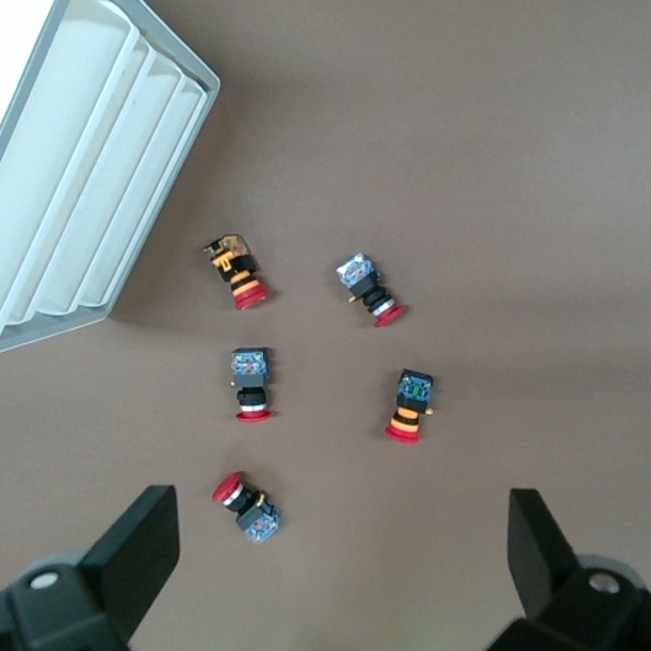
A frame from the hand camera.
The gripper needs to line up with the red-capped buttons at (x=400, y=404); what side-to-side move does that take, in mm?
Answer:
34 millimetres to the right
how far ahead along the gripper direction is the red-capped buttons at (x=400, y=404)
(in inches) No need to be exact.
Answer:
17 inches
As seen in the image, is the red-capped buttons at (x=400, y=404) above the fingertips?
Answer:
yes
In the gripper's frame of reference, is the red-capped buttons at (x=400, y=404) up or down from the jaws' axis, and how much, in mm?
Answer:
80 millimetres down
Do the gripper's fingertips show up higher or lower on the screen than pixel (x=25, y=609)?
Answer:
higher
